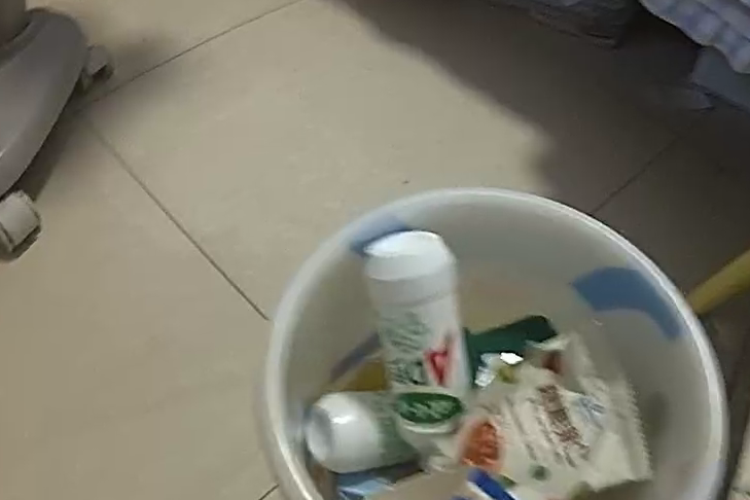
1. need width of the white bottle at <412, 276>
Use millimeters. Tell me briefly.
The white bottle at <412, 276> has a width of 35 millimeters.
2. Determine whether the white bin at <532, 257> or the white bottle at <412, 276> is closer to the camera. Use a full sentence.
Of the white bin at <532, 257> and the white bottle at <412, 276>, nearest the camera position is the white bottle.
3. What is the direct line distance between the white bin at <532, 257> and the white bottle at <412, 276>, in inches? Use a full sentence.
The distance of the white bin at <532, 257> from the white bottle at <412, 276> is about 2.9 inches.
